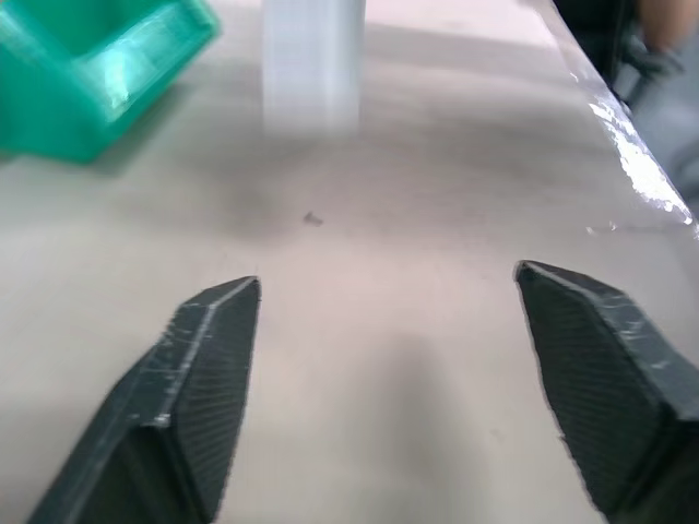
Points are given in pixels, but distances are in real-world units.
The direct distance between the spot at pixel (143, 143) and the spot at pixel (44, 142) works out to 1.5 inches.
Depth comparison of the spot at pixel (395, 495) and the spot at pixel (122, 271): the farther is the spot at pixel (122, 271).
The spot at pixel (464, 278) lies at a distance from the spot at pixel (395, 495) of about 3.0 inches.
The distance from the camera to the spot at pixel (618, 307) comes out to 2.8 inches.
